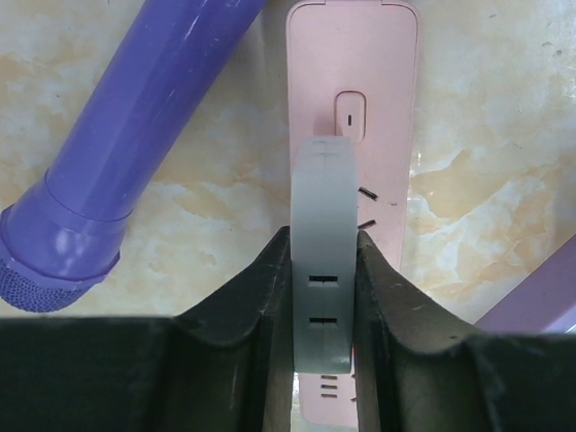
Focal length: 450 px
> Left of the end effector or right of it, where's the purple cylinder seen at (146, 112)? It may not be in the frame, in which case answer "none".
left
> The pink plastic power strip seen at (363, 61): left or right of the hand? It may not be in the frame, in which case answer "none".
right
> Give the straight-line distance between the pale grey flat plug and the tool tip. [cm] Number only. It may not be in the frame, in which case answer "none".
3.6
